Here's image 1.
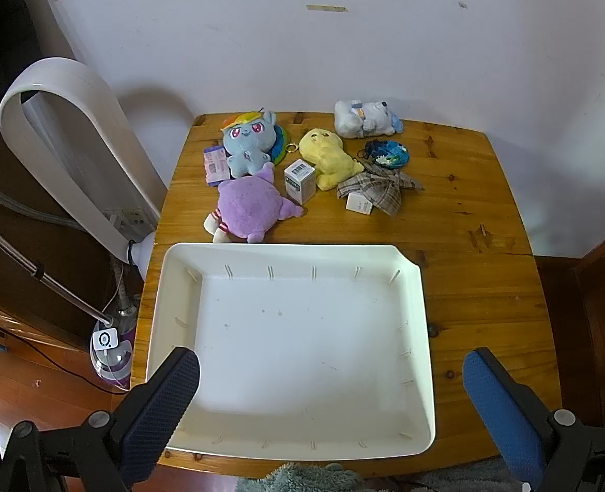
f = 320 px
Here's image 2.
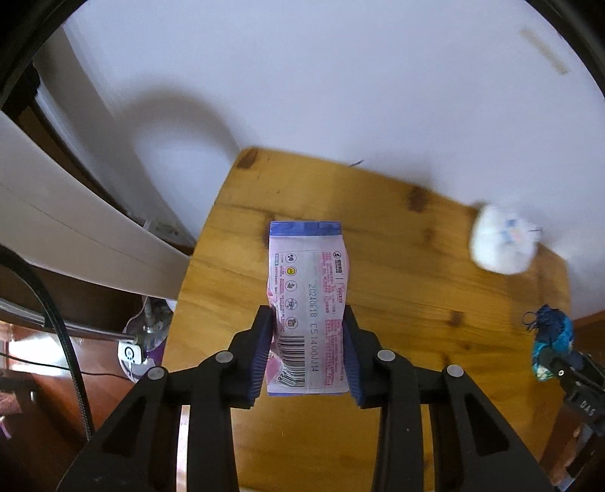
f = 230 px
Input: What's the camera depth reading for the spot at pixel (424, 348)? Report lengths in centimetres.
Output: 17.2
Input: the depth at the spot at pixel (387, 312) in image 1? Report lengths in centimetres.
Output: 37.8
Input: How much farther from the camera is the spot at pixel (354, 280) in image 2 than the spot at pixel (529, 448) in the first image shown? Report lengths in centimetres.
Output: 13.1
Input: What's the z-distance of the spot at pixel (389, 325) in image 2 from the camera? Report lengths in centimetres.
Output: 17.8
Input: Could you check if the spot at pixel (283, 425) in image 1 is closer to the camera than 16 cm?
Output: no
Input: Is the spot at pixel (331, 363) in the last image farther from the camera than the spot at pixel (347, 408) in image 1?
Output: no
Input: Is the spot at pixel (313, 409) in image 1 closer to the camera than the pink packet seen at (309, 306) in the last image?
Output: no
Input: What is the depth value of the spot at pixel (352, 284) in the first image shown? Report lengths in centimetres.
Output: 39.8
